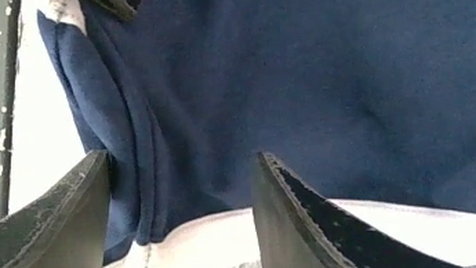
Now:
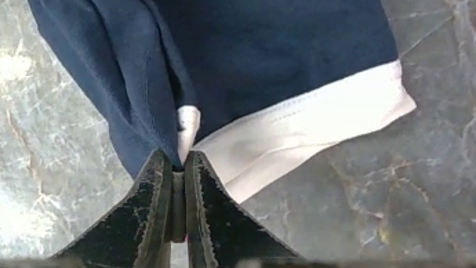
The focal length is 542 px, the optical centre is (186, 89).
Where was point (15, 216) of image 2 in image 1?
hidden
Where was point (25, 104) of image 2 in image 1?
hidden
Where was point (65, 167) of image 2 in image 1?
hidden
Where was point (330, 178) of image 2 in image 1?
out of view
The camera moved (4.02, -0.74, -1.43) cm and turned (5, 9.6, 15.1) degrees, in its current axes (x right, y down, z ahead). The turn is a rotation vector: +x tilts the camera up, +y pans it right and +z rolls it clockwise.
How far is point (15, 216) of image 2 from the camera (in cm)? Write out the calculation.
Match in image 1: hidden, so can't triangulate
Depth by eye ~ 23.4 cm
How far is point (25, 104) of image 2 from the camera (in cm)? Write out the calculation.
Match in image 1: hidden, so can't triangulate
Depth by eye ~ 21.8 cm
